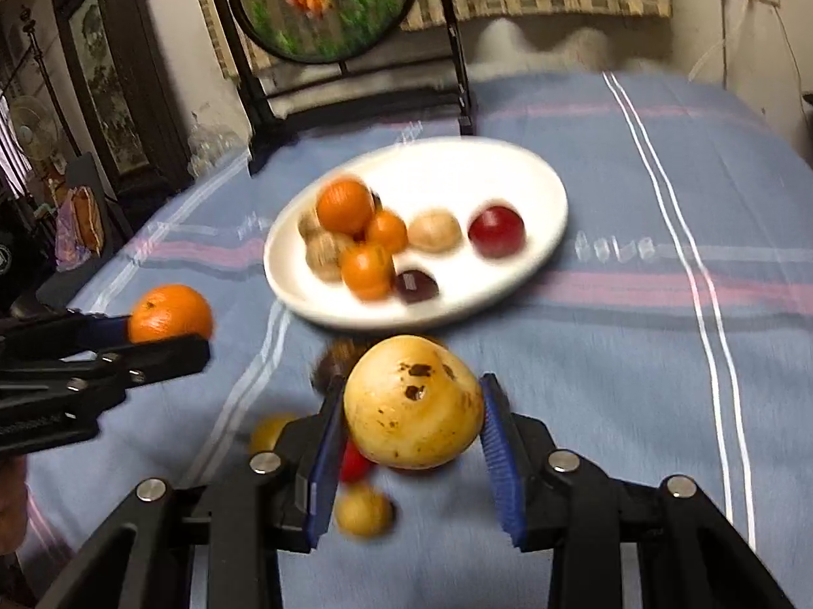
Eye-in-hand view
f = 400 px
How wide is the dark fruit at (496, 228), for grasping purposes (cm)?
3.9

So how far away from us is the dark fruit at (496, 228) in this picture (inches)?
10.8

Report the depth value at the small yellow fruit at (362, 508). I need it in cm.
16.3

